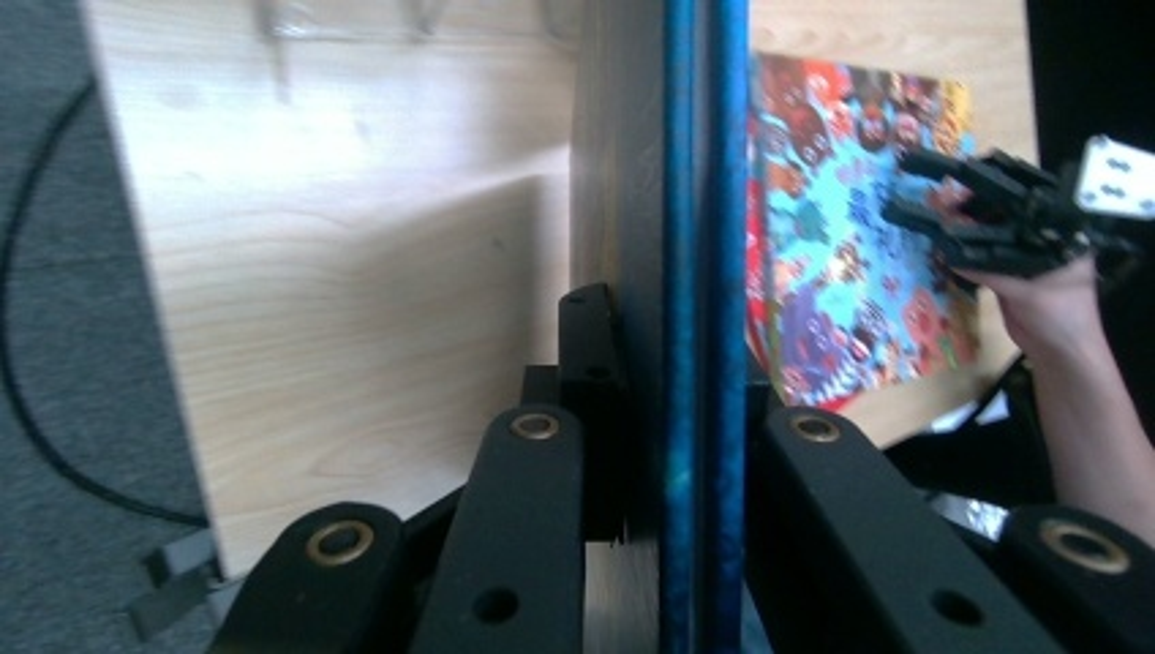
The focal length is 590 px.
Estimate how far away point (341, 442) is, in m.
0.306
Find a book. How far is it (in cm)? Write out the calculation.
Position in the image: (864, 314)
Endpoints: (862, 69), (862, 391)
Size in pixels = 391 - 69 = 322 px
Actual size ≈ 25.9 cm
Distance from the camera = focal length * actual size / size in pixels = 590 * 25.9 / 322 = 47.5 cm
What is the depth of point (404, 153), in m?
0.320
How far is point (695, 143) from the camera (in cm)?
6.5
